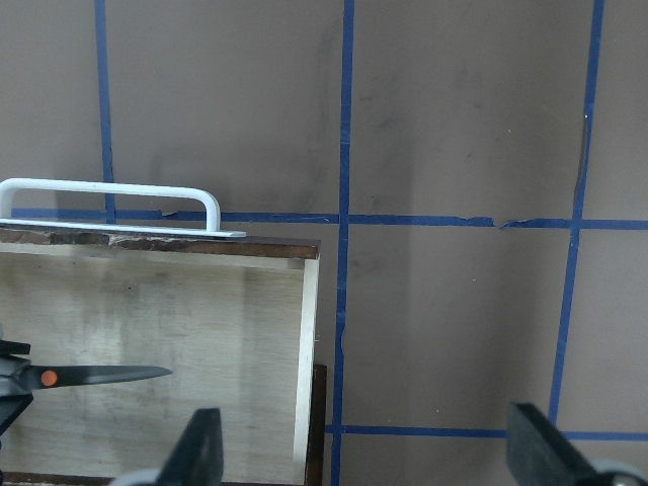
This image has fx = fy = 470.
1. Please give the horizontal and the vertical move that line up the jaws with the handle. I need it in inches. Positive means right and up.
[-9.6, 3.3]
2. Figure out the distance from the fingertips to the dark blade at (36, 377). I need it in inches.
9.9
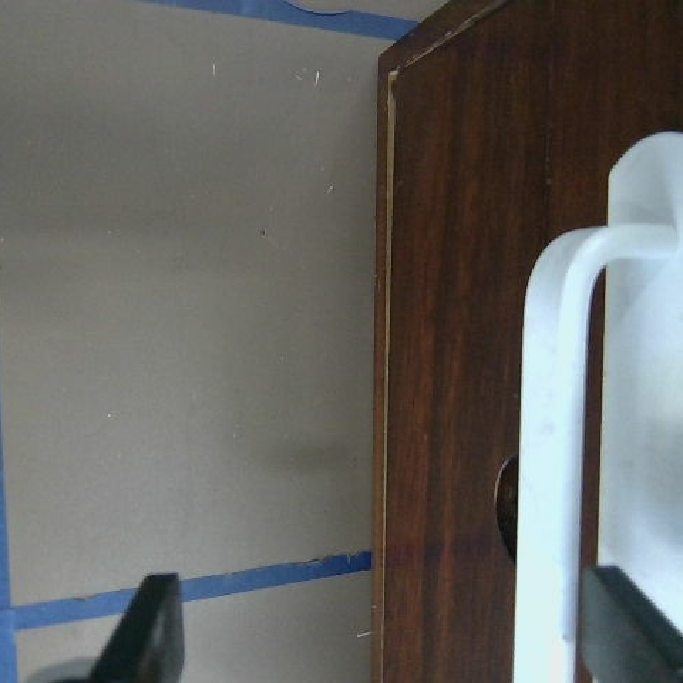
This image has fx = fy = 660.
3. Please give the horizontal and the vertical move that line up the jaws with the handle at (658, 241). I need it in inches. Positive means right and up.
[2.4, 3.2]
